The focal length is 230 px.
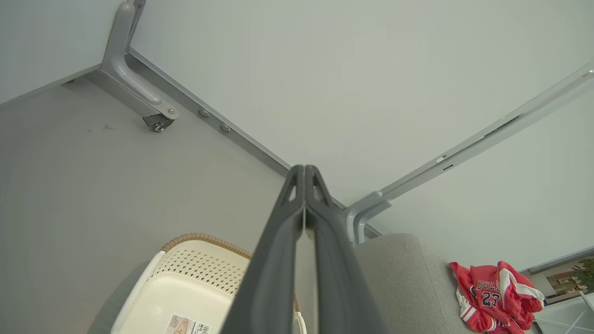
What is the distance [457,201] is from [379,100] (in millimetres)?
540

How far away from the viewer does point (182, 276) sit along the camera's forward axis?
1.445 feet

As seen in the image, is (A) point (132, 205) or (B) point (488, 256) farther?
(B) point (488, 256)

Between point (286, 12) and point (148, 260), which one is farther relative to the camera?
point (286, 12)

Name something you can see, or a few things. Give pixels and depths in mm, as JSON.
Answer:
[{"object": "seat", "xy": [403, 278], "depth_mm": 546}]

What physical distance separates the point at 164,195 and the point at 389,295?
1.925 ft

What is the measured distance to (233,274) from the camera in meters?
0.460

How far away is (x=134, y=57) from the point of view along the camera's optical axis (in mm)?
636

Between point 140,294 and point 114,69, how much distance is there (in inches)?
19.50

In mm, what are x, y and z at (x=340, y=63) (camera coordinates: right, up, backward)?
(113, 254, -596)

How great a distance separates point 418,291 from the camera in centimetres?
51.1

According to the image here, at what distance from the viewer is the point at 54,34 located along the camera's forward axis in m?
0.348

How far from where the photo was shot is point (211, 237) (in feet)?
1.298

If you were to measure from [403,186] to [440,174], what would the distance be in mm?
126

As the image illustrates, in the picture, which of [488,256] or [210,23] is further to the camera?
[488,256]

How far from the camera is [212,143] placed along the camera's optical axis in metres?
0.734

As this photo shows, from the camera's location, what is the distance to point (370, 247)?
68.4 cm

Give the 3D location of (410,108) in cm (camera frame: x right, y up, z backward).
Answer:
(32.9, 15.1, -65.7)
